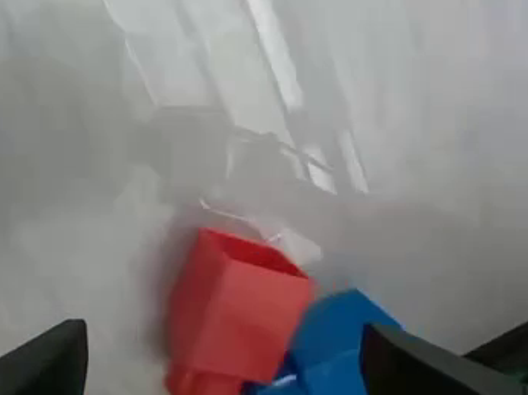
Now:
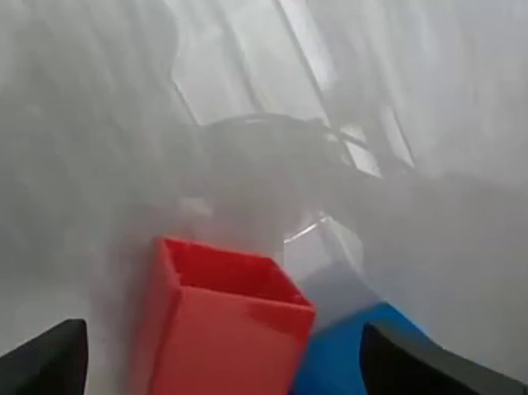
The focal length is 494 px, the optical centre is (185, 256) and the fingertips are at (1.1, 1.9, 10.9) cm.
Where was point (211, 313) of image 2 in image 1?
[247, 278]
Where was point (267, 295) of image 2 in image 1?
[280, 269]
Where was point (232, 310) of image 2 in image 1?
[261, 277]
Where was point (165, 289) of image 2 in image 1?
[208, 260]
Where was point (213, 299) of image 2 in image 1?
[249, 268]
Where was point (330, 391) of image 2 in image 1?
[319, 343]
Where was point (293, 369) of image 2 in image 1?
[294, 322]
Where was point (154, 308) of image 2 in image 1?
[190, 273]
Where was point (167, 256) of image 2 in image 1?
[209, 239]
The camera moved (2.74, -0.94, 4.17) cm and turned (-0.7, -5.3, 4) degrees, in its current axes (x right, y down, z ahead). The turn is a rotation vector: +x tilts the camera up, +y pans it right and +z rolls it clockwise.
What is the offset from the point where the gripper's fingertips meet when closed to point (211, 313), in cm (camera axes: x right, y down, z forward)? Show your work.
Same point in image 1: (247, 278)
Lens distortion: small
Corrected for the turn = (247, 278) rotated by (0.7, 5.3, -4) degrees = (295, 266)
Disparity in x = 295 - 211 = 84 px
Pixels from centre = 295 - 185 = 110 px
Depth = (focal length * move right - pixels from centre * move ahead) / disparity = (494 * 2.74 - 110 * 4.17) / 84 = (1353.56 - 458.7) / 84 = 894.86 / 84 = 10.7 cm
Right of the camera = (x - centre x) * depth / focal length = (211 - 185) * 10.7 / 494 = 0.6 cm
Down from the camera = (y - centre y) * depth / focal length = (313 - 256) * 10.7 / 494 = 1.2 cm
From the fingertips = (right, down, depth) - fingertips = (0.6, 1.2, 10.7) - (1.1, 1.9, 10.9) = (-0.5, -0.7, -0.2) cm
Between the fingers? yes
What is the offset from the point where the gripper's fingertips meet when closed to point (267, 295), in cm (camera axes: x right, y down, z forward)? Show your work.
Same point in image 1: (280, 269)
Lens distortion: small
Corrected for the turn = (280, 269) rotated by (0.7, 5.3, -4) degrees = (329, 255)
Disparity in x = 329 - 267 = 62 px
Pixels from centre = 329 - 185 = 144 px
Depth = (focal length * move right - pixels from centre * move ahead) / disparity = (494 * 2.74 - 144 * 4.17) / 62 = (1353.56 - 600.48) / 62 = 753.08 / 62 = 12.1 cm
Right of the camera = (x - centre x) * depth / focal length = (267 - 185) * 12.1 / 494 = 2.0 cm
Down from the camera = (y - centre y) * depth / focal length = (295 - 256) * 12.1 / 494 = 1.0 cm
From the fingertips = (right, down, depth) - fingertips = (2.0, 1.0, 12.1) - (1.1, 1.9, 10.9) = (0.9, -0.9, 1.2) cm
Between the fingers? maybe
